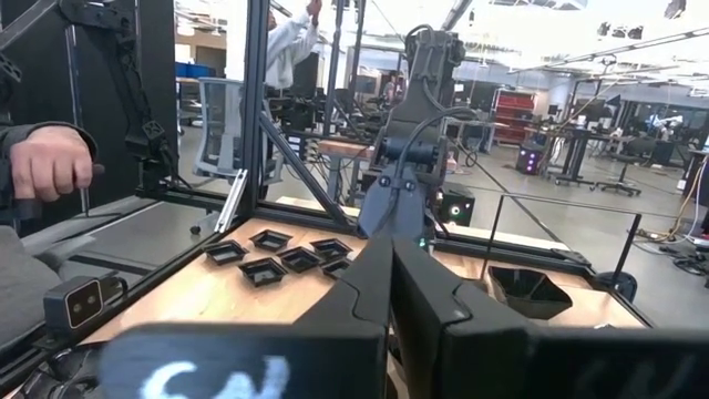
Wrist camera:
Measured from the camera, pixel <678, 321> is 182.3 centimeters away.
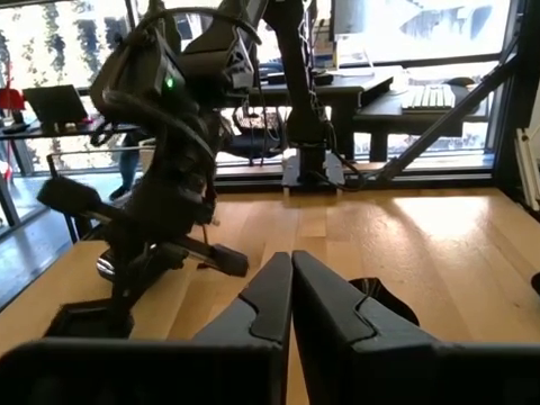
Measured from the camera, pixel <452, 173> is 75.9 centimeters away.
